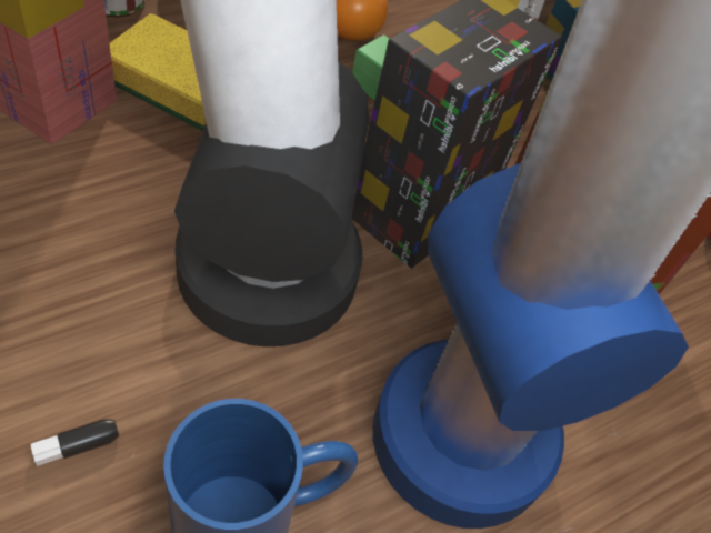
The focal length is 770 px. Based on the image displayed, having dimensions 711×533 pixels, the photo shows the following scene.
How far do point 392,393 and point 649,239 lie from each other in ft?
0.760

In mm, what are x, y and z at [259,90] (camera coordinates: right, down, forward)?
(-48, -87, 379)

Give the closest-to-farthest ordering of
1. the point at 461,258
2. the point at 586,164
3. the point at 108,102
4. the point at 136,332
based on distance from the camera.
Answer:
1. the point at 586,164
2. the point at 461,258
3. the point at 136,332
4. the point at 108,102

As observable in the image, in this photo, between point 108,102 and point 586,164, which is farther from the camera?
point 108,102

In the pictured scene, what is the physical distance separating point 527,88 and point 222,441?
0.981ft

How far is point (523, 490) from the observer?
450 mm

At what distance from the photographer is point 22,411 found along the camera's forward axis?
47.0cm

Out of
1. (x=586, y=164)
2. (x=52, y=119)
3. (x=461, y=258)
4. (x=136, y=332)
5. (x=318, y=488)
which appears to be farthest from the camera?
(x=52, y=119)

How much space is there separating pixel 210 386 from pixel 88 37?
0.280 metres

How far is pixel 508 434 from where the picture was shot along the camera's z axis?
1.359ft

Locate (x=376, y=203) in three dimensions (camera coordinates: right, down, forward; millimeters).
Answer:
(15, -47, 568)

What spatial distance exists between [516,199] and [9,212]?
0.402 metres

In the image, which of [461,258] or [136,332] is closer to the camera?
[461,258]

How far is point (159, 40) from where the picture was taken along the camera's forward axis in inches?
25.57

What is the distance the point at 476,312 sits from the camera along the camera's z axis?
0.349 meters

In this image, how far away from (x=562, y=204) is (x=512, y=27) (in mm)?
254

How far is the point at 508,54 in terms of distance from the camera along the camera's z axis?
47.7 cm

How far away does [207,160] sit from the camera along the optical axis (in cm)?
41.3

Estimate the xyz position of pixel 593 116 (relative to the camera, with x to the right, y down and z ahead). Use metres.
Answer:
(0.077, -0.049, 0.249)

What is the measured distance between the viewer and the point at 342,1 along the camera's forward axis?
696 millimetres

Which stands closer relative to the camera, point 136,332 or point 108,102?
point 136,332

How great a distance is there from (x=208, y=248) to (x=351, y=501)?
6.94 inches

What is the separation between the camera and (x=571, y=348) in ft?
1.015
